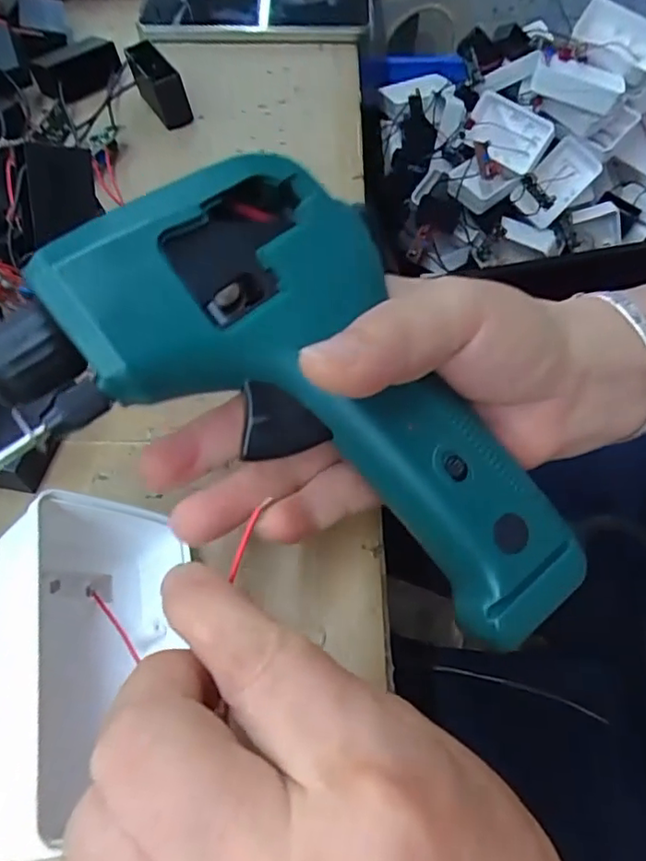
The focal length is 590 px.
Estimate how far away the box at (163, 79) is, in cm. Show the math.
Endpoints: (139, 42), (182, 127)
Actual span ≈ 5.8 cm
Span in the image = √((182 - 139)² + (127 - 42)²) = 95 px
Distance from the camera = focal length × actual span / span in the image = 590 × 5.8 / 95 = 36.0 cm
